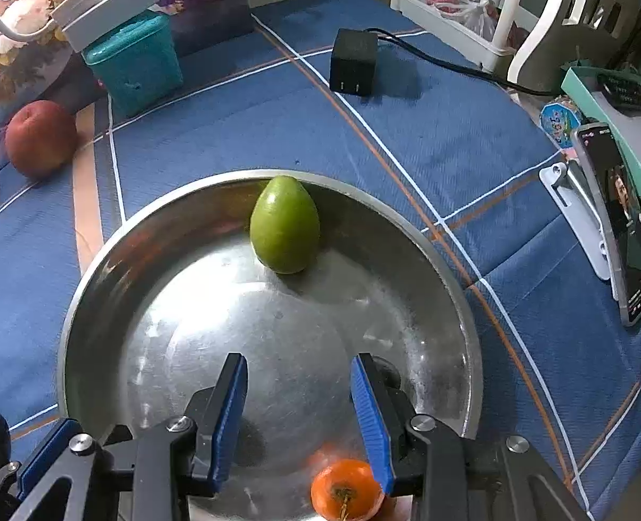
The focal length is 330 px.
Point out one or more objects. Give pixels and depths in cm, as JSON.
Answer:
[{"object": "green fruit", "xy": [284, 226], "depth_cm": 15.9}, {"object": "orange", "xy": [346, 493], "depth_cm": 12.2}]

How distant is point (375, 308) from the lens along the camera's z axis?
18.7cm

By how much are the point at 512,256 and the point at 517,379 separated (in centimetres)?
8.5

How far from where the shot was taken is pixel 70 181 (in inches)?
8.86

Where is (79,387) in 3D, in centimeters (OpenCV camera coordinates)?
(-13.9, 7.3, 14.1)

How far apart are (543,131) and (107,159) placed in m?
0.42

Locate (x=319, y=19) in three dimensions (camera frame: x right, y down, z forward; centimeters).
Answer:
(0.5, -30.1, 32.9)

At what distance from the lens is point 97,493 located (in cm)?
4.8

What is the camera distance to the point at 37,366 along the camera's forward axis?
16.3 centimetres

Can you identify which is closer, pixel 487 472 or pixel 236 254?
pixel 487 472

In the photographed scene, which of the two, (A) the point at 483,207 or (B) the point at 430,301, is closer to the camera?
(B) the point at 430,301

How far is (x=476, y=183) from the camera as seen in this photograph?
22.9cm

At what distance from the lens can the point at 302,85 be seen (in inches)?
10.56

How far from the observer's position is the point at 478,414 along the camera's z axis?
135 mm

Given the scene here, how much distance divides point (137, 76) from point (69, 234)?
0.502ft

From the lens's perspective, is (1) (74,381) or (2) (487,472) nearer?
(2) (487,472)

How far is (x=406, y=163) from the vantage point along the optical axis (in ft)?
0.76

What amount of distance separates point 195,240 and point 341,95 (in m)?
0.18
